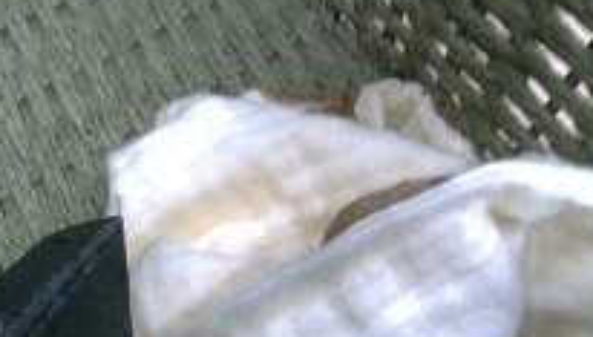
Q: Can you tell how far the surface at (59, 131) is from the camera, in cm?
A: 19.7 cm
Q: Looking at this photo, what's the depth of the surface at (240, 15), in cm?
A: 21.6 cm
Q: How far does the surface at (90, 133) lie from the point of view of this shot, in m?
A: 0.196 m
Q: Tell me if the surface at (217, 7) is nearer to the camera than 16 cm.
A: No
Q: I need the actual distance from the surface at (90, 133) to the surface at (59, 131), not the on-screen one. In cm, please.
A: 1.0 cm
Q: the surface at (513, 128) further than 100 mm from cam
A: Yes
